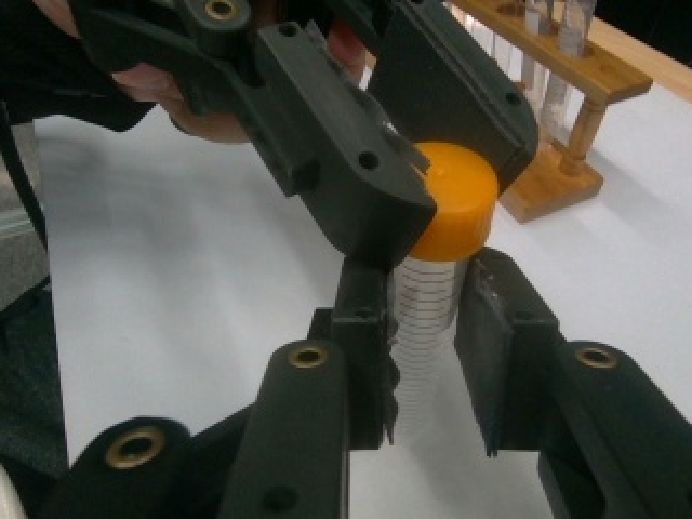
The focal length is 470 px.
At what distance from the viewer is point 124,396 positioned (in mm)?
226

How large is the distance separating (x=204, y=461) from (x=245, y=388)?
168mm

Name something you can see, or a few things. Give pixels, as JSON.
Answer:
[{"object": "clear graduated plastic tube", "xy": [427, 314]}]

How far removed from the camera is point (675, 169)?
1.072ft

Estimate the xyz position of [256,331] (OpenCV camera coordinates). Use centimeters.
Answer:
(-4.6, 3.7, 24.7)

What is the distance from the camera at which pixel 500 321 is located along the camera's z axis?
2.92 inches

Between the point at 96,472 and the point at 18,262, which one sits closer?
the point at 96,472

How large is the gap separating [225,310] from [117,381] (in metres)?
0.060

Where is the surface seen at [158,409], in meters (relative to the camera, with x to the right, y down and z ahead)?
(-0.085, 0.069, 0.221)

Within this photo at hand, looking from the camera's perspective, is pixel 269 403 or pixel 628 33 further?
pixel 628 33

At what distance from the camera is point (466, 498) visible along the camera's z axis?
0.191m

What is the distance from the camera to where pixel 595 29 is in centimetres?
52.1

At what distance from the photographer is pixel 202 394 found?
225 mm

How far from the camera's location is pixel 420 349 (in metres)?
0.100

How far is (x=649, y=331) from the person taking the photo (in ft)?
0.786

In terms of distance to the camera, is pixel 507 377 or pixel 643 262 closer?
pixel 507 377

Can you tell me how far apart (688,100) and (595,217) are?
240 millimetres

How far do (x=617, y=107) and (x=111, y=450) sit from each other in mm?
440
